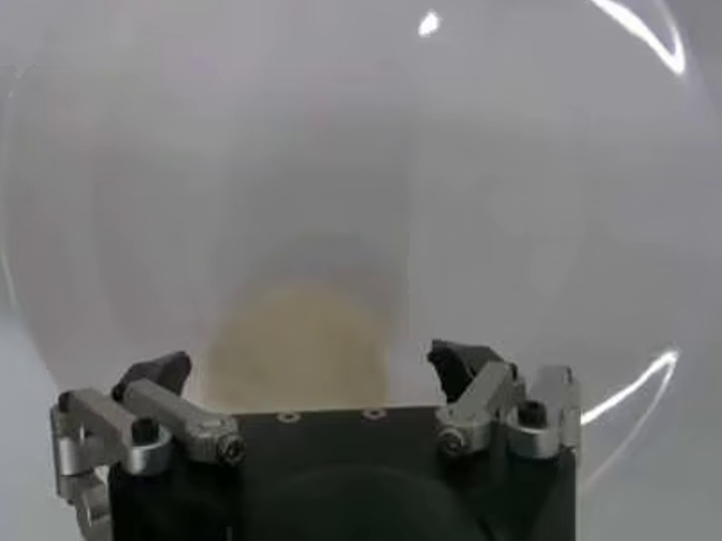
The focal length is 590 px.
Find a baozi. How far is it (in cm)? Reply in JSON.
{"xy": [299, 347], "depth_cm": 25.0}
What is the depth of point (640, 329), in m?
0.26
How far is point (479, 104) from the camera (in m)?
0.27
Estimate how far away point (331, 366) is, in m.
0.25
